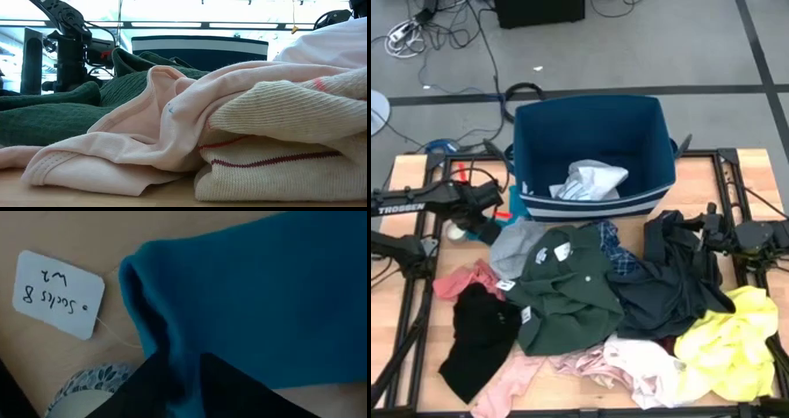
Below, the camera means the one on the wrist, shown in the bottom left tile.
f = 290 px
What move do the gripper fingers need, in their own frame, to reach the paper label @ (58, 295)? That's 59 mm left, 18 mm up and 37 mm forward.
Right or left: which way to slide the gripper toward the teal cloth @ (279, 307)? For the teal cloth @ (279, 307), it's right.
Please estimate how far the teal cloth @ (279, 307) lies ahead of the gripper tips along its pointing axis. Around 14 mm forward.
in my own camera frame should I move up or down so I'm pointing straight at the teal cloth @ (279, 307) Needs to go up.
